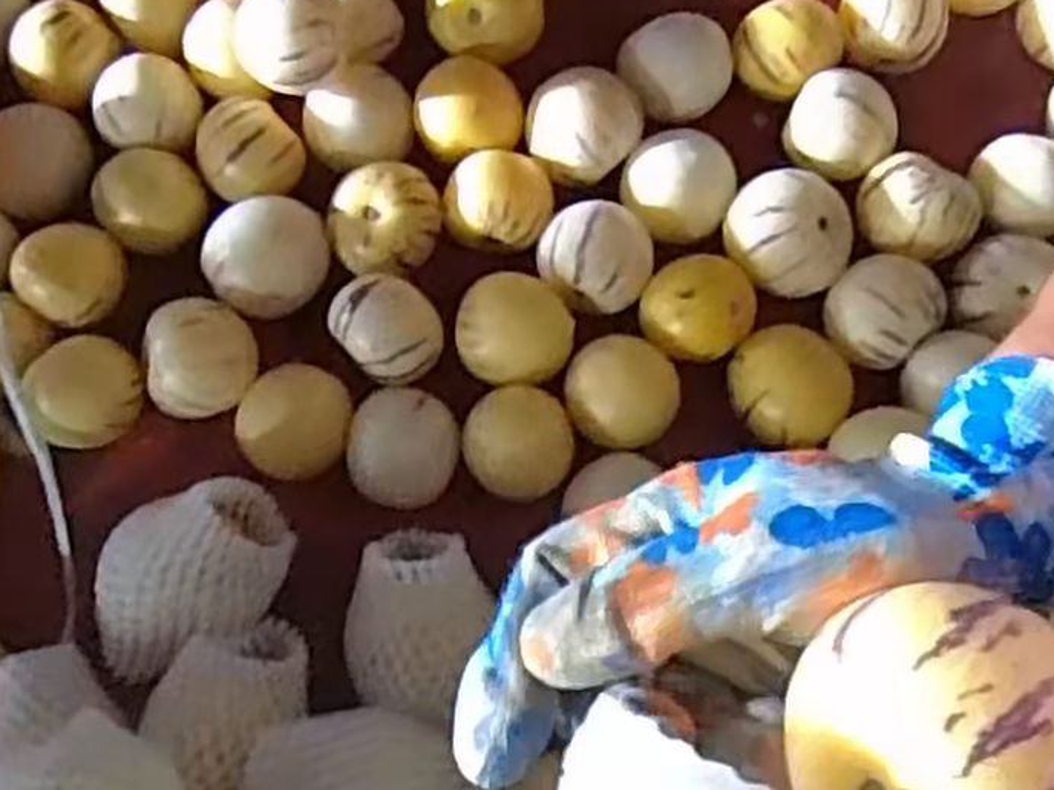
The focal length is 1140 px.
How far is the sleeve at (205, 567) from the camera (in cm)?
49.9
